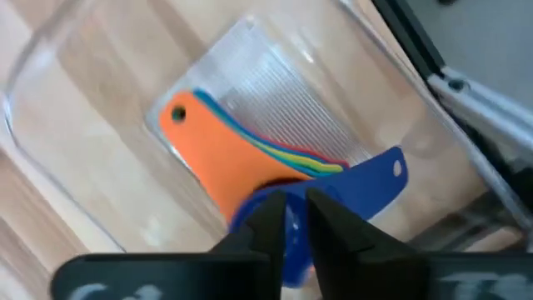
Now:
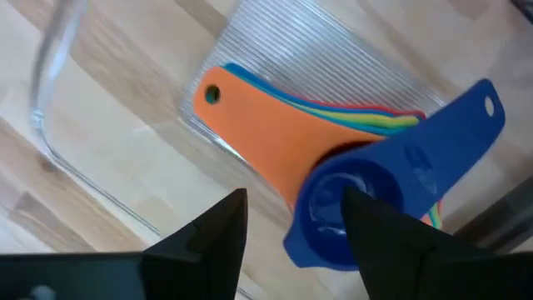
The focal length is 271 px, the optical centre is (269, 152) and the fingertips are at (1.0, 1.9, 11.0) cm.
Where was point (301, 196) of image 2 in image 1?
[237, 213]
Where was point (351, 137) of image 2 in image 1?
[289, 173]
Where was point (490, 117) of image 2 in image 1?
[395, 177]
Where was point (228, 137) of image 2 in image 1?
[185, 153]
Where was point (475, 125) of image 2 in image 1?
[384, 180]
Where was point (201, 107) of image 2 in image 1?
[165, 122]
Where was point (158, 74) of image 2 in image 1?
[132, 83]
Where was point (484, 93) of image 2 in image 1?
[394, 158]
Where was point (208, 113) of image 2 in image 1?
[171, 129]
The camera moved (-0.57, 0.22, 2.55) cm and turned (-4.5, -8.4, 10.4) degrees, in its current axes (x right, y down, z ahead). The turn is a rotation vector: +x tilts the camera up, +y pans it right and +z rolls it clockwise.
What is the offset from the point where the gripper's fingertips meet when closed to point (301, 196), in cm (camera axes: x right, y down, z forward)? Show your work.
In image 1: (237, 213)
Lens distortion: small
Without the rotation = (237, 213) rotated by (4.5, 8.4, -10.4) degrees = (286, 192)
Shift in x = 286 - 301 = -15 px
Pixels from centre = 286 - 269 = 17 px
Depth = (focal length · move right - pixels from centre · move ahead) / shift = (271 · (-0.57) - 17 · 2.55) / (-15) = (-154.47 - 43.35) / (-15) = -197.82 / (-15) = 13.2 cm
Right of the camera = (x - centre x) · depth / focal length = (301 - 269) · 13.2 / 271 = 1.6 cm
Down from the camera = (y - centre y) · depth / focal length = (196 - 152) · 13.2 / 271 = 2.1 cm
Offset = (right, down, depth) - fingertips = (1.6, 2.1, 13.2) - (1.0, 1.9, 11.0) = (0.6, 0.2, 2.2) cm
Between the fingers? no
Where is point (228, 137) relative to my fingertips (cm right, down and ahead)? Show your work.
In image 1: (185, 153)
Lens distortion: small
Without the rotation = (185, 153) rotated by (4.5, 8.4, -10.4) degrees = (226, 143)
Shift in y = 143 - 137 = 6 px, too small to triangulate
Depth ≈ 14.0 cm
Right of the camera = (x - centre x) · depth / focal length = (228 - 269) · 14.0 / 271 = -2.1 cm
Down from the camera = (y - centre y) · depth / focal length = (137 - 152) · 14.0 / 271 = -0.8 cm
Offset = (right, down, depth) - fingertips = (-2.1, -0.8, 14.0) - (1.0, 1.9, 11.0) = (-3.1, -2.7, 3.0) cm
Between the fingers? no
